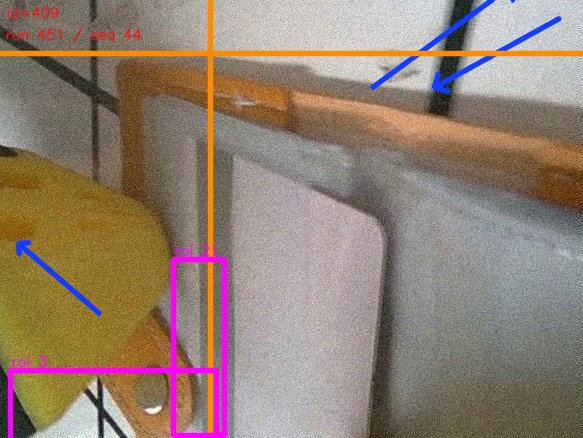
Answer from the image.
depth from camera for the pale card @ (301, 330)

9.8 centimetres

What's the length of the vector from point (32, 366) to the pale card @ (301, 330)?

4.6 centimetres

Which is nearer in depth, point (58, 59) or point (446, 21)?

Point (446, 21)

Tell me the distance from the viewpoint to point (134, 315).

12.4 centimetres

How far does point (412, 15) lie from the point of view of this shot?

8.1 centimetres

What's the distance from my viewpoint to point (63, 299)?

11.0 centimetres

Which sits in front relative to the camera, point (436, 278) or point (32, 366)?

Point (436, 278)

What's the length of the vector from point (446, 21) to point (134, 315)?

8.1 centimetres

